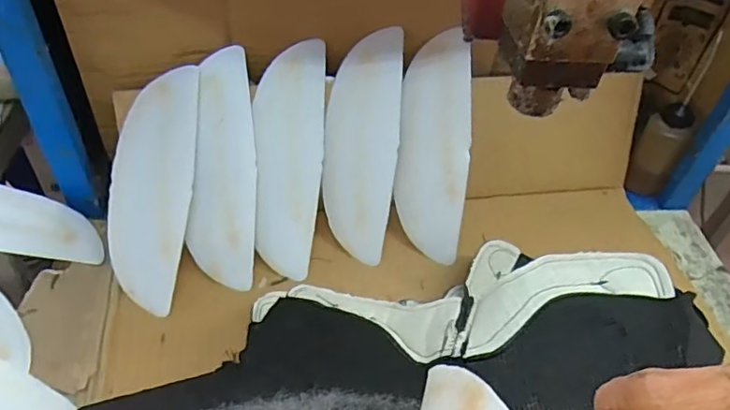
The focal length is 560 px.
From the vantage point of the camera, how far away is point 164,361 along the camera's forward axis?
0.452m

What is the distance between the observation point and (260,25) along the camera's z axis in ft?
1.690

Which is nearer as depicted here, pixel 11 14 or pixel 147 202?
pixel 11 14

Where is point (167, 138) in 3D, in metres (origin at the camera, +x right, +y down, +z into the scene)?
(-0.178, -0.060, 0.502)

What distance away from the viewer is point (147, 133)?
0.501m

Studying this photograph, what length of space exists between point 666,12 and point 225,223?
0.484m

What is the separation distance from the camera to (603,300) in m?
0.336

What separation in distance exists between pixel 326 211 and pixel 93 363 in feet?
0.771

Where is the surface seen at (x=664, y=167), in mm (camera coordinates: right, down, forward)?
(325, -41, 607)

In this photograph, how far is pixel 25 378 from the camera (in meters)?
0.417

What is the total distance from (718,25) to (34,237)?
26.80 inches

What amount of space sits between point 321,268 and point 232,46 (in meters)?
0.222

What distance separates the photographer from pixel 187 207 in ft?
1.626

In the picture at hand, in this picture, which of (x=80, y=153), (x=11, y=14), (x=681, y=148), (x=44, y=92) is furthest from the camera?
(x=681, y=148)

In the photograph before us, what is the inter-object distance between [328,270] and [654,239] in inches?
13.77

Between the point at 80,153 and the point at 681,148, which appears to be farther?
the point at 681,148

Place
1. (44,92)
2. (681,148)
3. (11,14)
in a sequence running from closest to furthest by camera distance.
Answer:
(11,14)
(44,92)
(681,148)

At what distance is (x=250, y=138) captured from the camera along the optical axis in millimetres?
514

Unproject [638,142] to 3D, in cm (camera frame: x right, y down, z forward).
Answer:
(30.3, -6.9, 61.9)

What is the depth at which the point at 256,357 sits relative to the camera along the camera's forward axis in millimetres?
340

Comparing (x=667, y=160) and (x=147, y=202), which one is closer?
(x=147, y=202)

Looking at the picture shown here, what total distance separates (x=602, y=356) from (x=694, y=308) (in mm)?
260

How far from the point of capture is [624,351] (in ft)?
1.032
